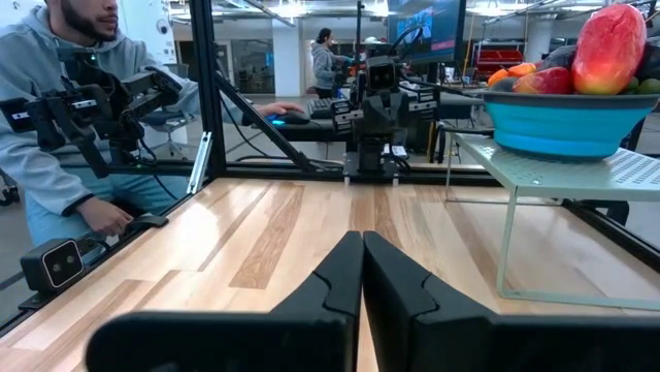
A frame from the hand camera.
Q1. Estimate the distance between the camera and the spot at pixel <586, 312>. Report lengths in cm.
A1. Roughly 35.7 centimetres.

Q2. Tell me how far into the scene the spot at pixel <616, 85> sits, measured from the camera. Report lengths in cm.
A2. Roughly 35.2 centimetres.

Q3. Please compare the spot at pixel <294, 55> and the spot at pixel <320, 231> and say which is nearer to the camera.
A3. The spot at pixel <320, 231>.

Q4. Distance, the spot at pixel <74, 313> to the spot at pixel <320, 231>? Report lengths in cm.
A4. Roughly 31.6 centimetres.

